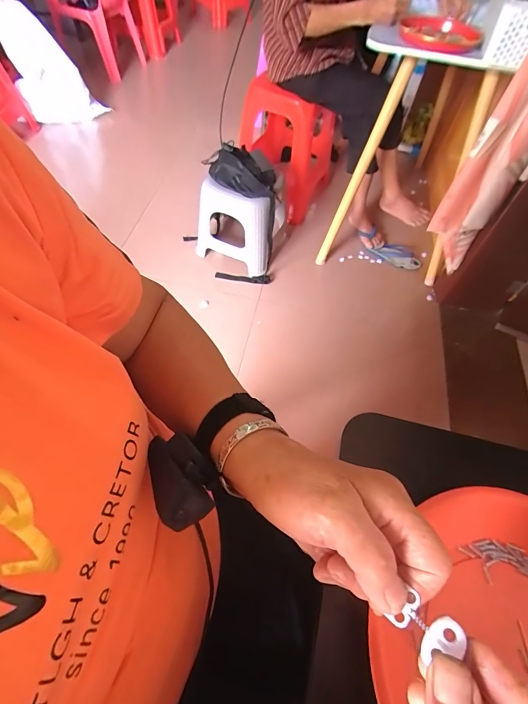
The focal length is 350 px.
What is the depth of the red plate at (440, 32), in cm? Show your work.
Endpoints: (398, 27), (481, 41)
True size ~ 22.2 cm
Size in the image = sqrt((481 - 398)**2 + (41 - 27)**2) = 84 px
Depth = focal length * true size / size in the image = 350 * 22.2 / 84 = 92.5 cm
